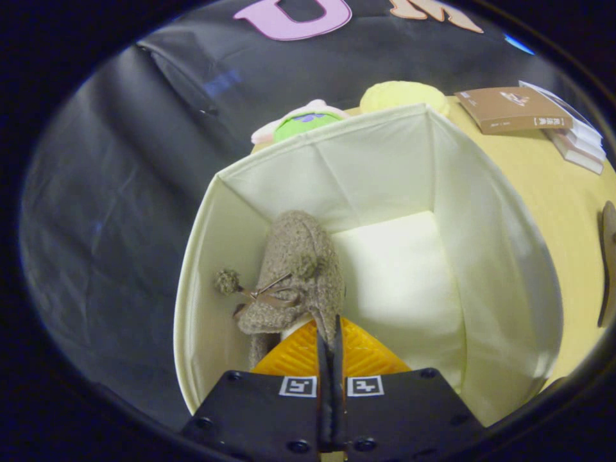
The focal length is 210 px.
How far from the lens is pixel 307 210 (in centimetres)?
22.5

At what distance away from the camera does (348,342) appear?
0.100 meters

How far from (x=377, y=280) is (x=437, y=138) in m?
0.165

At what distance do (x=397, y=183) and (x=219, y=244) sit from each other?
170 mm

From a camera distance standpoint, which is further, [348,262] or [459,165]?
[348,262]

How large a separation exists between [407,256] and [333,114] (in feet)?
0.964

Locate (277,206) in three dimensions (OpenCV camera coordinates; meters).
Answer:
(-0.033, -0.030, 0.221)

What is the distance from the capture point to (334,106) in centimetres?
55.5

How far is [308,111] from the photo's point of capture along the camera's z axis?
316mm

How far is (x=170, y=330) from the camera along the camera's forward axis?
1.515 ft

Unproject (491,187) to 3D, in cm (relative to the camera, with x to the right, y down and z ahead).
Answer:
(8.9, -2.7, 7.3)

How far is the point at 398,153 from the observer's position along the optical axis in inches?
5.88

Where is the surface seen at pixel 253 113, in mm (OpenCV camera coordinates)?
(-193, -447, 586)

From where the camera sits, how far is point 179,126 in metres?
0.514

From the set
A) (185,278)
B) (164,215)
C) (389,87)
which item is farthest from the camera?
(164,215)

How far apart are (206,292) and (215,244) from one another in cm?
4.6

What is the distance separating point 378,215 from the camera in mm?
223

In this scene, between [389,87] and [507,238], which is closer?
[507,238]

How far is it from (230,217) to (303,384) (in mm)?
167

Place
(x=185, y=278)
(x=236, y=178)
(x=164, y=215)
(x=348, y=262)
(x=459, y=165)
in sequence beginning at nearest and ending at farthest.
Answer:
(x=459, y=165) < (x=185, y=278) < (x=236, y=178) < (x=348, y=262) < (x=164, y=215)

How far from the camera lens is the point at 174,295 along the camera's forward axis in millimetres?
517

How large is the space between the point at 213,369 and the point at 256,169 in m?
0.191

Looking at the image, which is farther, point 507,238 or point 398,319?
point 398,319
